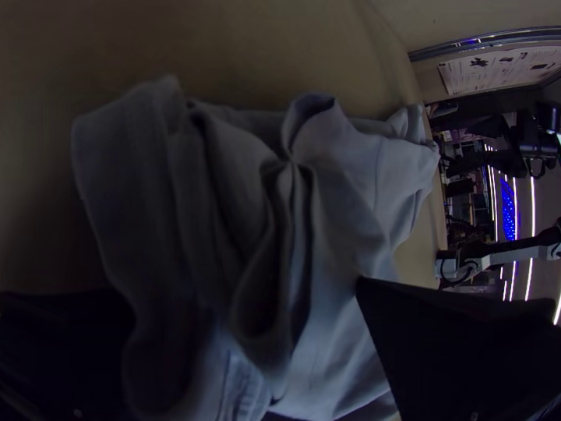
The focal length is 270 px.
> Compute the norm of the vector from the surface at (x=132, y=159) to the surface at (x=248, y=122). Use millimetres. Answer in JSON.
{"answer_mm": 55}
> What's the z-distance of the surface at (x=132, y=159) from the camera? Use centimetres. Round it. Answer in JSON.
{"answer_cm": 8}
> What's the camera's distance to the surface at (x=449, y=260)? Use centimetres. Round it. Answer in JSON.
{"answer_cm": 60}
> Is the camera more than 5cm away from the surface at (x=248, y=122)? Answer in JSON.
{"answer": true}
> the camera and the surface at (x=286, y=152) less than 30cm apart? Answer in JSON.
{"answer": true}
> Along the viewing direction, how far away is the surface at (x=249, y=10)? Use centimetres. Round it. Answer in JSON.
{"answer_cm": 16}
